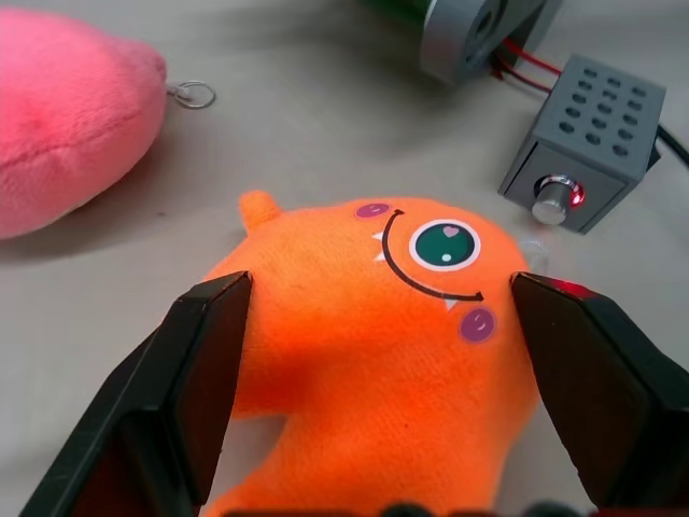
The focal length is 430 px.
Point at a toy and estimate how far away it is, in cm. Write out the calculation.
Position in the image: (383, 339)
Edge pixels: (242, 354), (526, 355)
Size in pixels = √((526 − 242)² + (355 − 354)²) = 284 px
Real size ≈ 6.6 cm
Distance = focal length × real size ÷ size in pixels = 430 × 6.6 ÷ 284 = 10.0 cm
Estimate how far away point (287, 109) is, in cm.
19.3
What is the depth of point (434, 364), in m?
0.094
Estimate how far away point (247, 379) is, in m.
0.099
